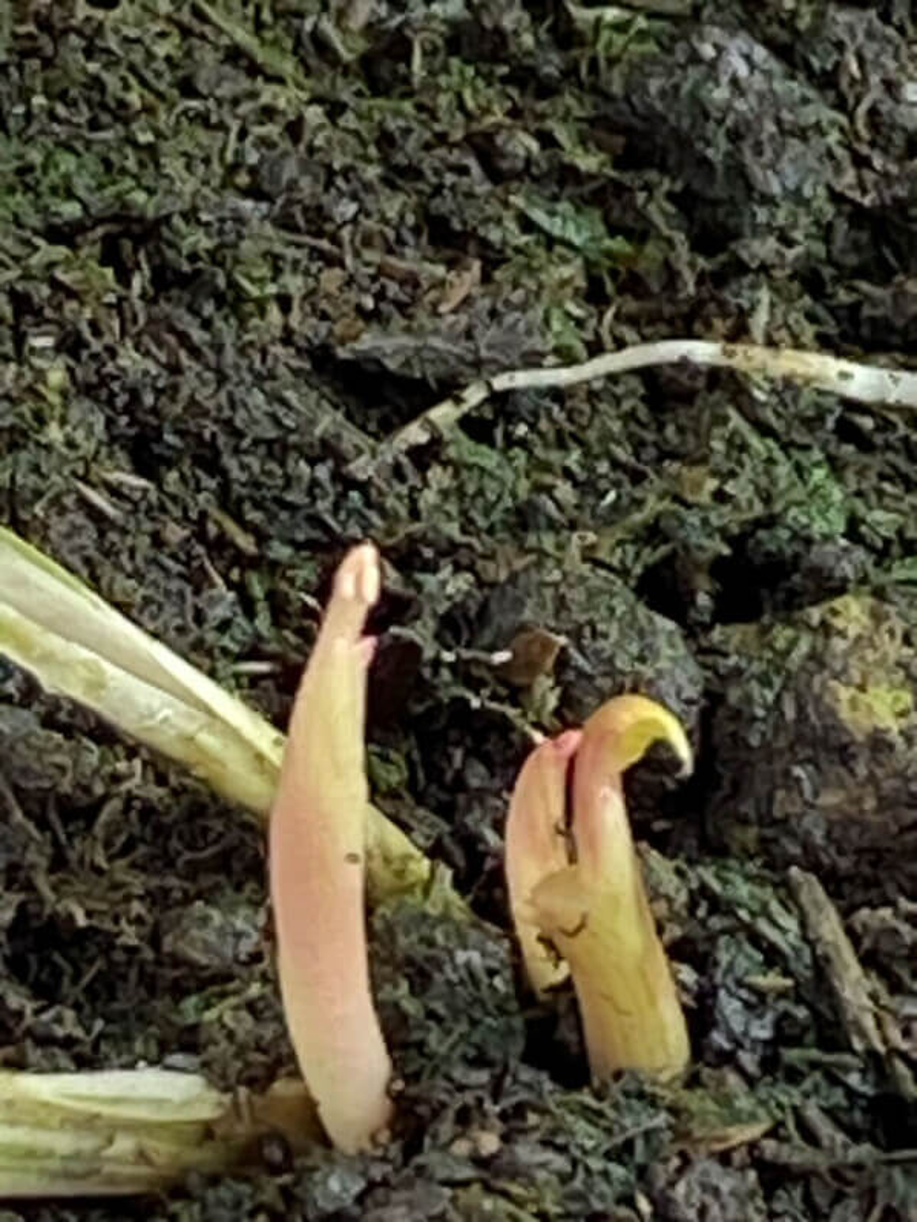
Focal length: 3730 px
How wide should I open the fingers to get around the young plant sprout at column 330, row 871?
Answer: 0.6 centimeters
How far into the scene is the young plant sprout at column 330, row 871, counting from the camera?
[a] 24.6 centimeters [b] 13.4 centimeters [c] 7.3 centimeters
Answer: [a]
Whats the length of the young plant sprout at column 330, row 871
[a] 1.7 centimeters [b] 3.9 centimeters [c] 2.6 centimeters [d] 5.9 centimeters
Answer: [b]
From the camera, how far is the yellow-green shoot at column 606, row 899?
[a] 109.8 centimeters [b] 227.8 centimeters [c] 53.0 centimeters [d] 25.5 centimeters
Answer: [d]
